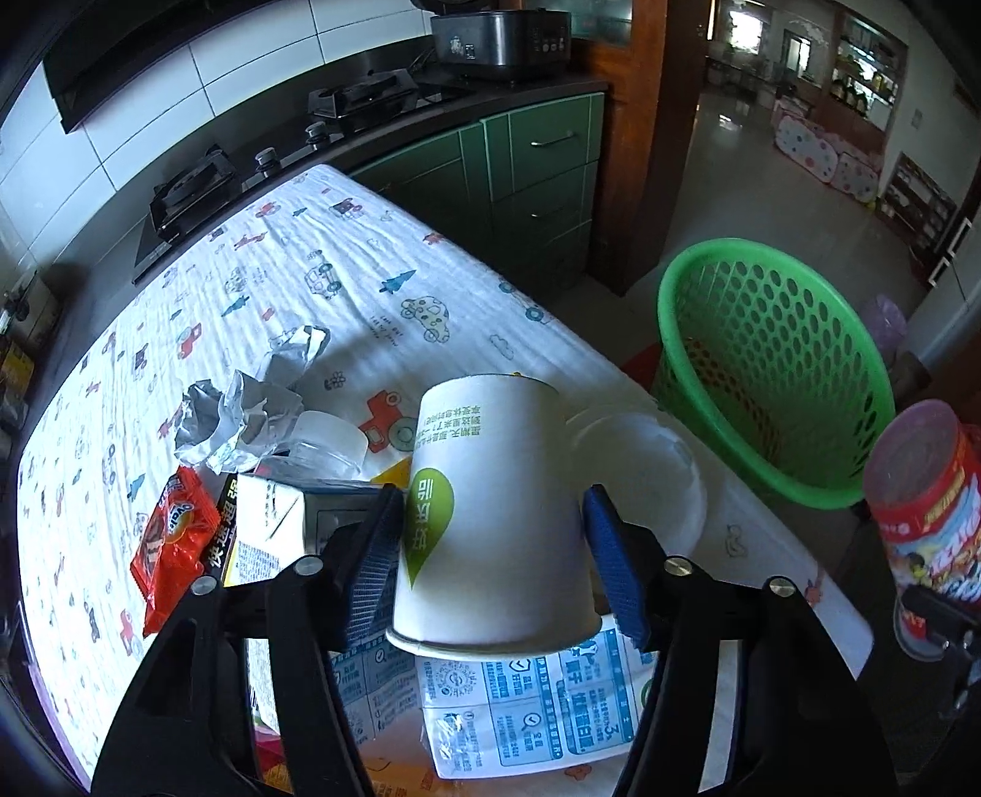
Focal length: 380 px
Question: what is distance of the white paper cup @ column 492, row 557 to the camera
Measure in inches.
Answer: 3.6 inches.

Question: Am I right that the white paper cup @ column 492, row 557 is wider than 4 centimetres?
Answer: yes

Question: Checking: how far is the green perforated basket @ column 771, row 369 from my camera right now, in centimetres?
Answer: About 38.5 centimetres from the camera.

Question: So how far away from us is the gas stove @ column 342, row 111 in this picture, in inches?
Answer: About 23.0 inches.

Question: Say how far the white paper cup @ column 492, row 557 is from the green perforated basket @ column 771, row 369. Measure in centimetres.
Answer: They're about 46.5 centimetres apart.

